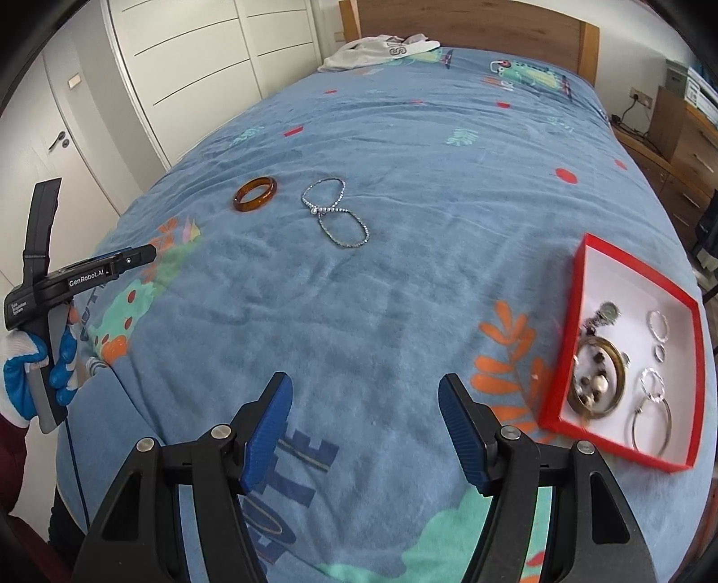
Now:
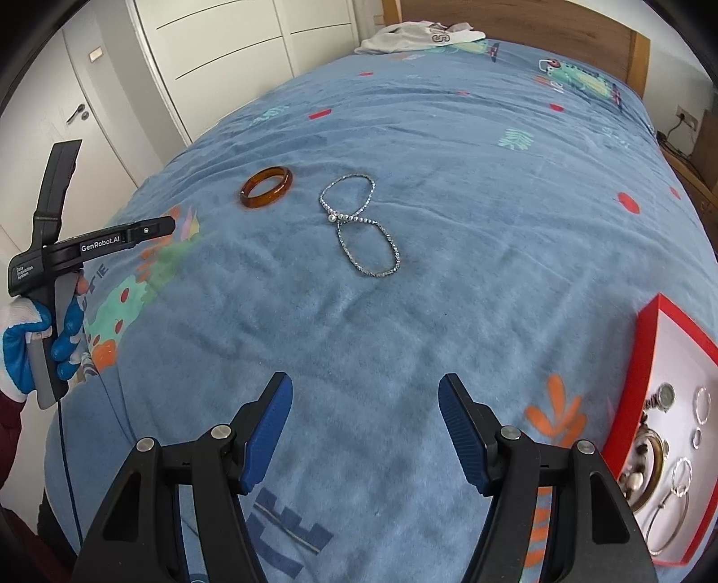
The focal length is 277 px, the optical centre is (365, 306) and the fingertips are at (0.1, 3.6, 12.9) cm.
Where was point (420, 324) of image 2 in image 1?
[388, 275]
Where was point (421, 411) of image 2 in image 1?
[396, 332]
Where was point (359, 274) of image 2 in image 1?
[339, 247]
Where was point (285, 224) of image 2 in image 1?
[275, 219]
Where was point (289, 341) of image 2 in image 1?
[289, 301]
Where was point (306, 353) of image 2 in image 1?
[303, 305]
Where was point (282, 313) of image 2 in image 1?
[281, 282]
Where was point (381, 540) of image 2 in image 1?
[380, 444]
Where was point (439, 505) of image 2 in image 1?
[422, 405]
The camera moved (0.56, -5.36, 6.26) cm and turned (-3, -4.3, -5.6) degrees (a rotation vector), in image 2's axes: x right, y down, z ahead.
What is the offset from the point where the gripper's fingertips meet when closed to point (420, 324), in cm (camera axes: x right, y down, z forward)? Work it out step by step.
Match in image 1: (388, 275)
Lens distortion: small
Without the rotation = (388, 275) rotated by (3, 4.3, 5.6) degrees = (413, 263)
Disparity in y = 263 − 324 = -61 px
Pixels from centre = 263 − 306 = -43 px
Depth = (focal length × move down − pixels from centre × move ahead) ÷ disparity = (277 × (-5.36) − (-43) × 6.26) ÷ (-61) = (-1484.72 − (-269.18)) ÷ (-61) = -1215.54 ÷ (-61) = 19.9 cm
Right of the camera = (x − centre x) × depth ÷ focal length = (420 − 365) × 19.9 ÷ 277 = 4.0 cm
Down from the camera = (y − centre y) × depth ÷ focal length = (324 − 306) × 19.9 ÷ 277 = 1.3 cm
From the fingertips = (right, down, depth) − fingertips = (4.0, 1.3, 19.9) − (0.1, 3.6, 12.9) = (3.9, -2.3, 7.0) cm
Between the fingers? no
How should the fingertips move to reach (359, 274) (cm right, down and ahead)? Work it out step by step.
Match in image 1: (339, 247)
Lens distortion: small
Without the rotation = (339, 247) rotated by (3, 4.3, 5.6) degrees = (366, 231)
Disparity in y = 231 − 274 = -43 px
Pixels from centre = 231 − 306 = -75 px
Depth = (focal length × move down − pixels from centre × move ahead) ÷ disparity = (277 × (-5.36) − (-75) × 6.26) ÷ (-43) = (-1484.72 − (-469.5)) ÷ (-43) = -1015.22 ÷ (-43) = 23.6 cm
Right of the camera = (x − centre x) × depth ÷ focal length = (359 − 365) × 23.6 ÷ 277 = -0.5 cm
Down from the camera = (y − centre y) × depth ÷ focal length = (274 − 306) × 23.6 ÷ 277 = -2.7 cm
From the fingertips = (right, down, depth) − fingertips = (-0.5, -2.7, 23.6) − (0.1, 3.6, 12.9) = (-0.6, -6.3, 10.7) cm
Between the fingers? no
